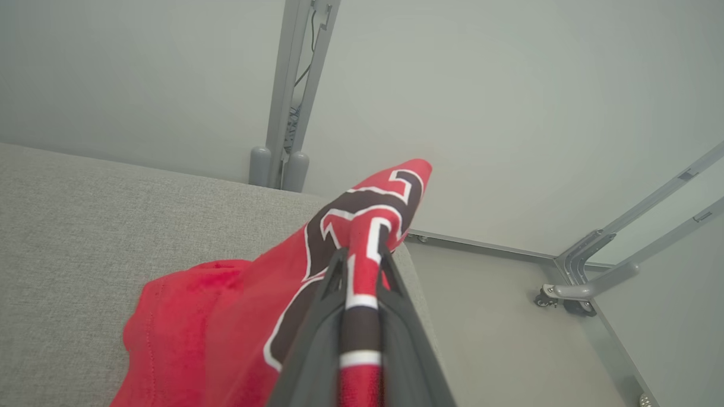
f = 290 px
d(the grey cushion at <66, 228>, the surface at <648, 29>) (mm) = 757
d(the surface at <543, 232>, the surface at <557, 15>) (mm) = 490
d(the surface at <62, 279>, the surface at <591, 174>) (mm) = 825
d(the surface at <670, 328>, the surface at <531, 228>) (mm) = 386
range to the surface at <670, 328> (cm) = 64.3
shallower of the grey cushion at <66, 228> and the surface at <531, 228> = grey cushion at <66, 228>
